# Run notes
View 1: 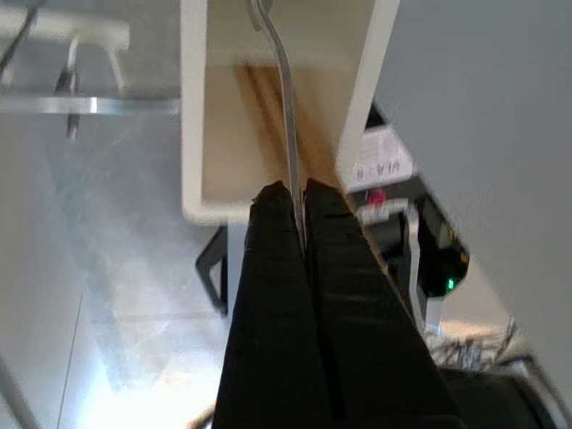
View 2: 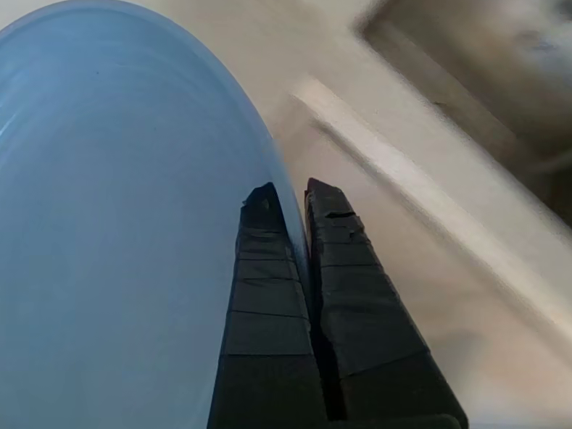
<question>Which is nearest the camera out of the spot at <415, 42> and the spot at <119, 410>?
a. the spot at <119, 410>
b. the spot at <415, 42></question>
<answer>a. the spot at <119, 410></answer>
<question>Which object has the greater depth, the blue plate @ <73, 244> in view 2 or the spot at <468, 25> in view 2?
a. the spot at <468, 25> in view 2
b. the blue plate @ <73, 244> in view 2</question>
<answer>a. the spot at <468, 25> in view 2</answer>
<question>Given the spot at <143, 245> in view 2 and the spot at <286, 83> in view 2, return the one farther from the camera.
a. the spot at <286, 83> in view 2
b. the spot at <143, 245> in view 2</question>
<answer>a. the spot at <286, 83> in view 2</answer>
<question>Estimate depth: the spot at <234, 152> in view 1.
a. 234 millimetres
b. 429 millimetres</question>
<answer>a. 234 millimetres</answer>
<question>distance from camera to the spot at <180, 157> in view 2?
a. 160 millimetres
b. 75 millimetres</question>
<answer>a. 160 millimetres</answer>
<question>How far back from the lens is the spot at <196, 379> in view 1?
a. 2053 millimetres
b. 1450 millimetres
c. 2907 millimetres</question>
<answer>b. 1450 millimetres</answer>
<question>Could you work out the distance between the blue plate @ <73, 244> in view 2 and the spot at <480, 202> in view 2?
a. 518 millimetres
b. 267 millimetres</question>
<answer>a. 518 millimetres</answer>
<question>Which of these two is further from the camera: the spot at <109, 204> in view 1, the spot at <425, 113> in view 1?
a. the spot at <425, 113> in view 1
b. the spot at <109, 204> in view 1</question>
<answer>b. the spot at <109, 204> in view 1</answer>
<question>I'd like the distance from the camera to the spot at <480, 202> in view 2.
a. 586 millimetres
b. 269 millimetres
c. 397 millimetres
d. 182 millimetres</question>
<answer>a. 586 millimetres</answer>
